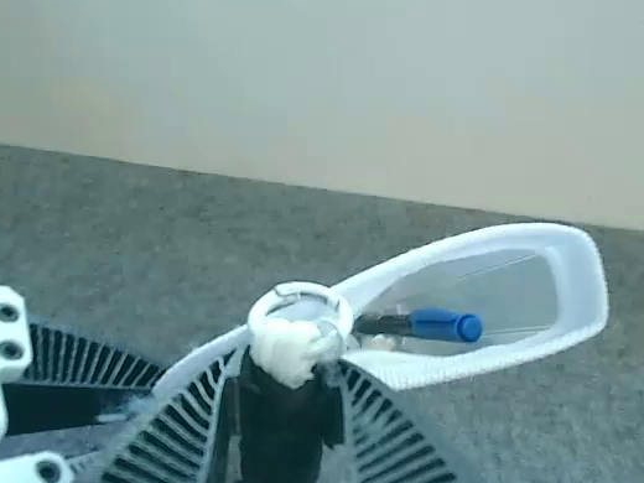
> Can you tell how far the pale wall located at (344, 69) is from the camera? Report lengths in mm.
Roughly 440 millimetres from the viewpoint.
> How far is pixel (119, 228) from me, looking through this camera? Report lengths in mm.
Roughly 447 millimetres from the viewpoint.
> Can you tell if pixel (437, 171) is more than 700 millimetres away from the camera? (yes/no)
No.
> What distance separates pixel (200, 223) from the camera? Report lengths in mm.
Approximately 454 millimetres.
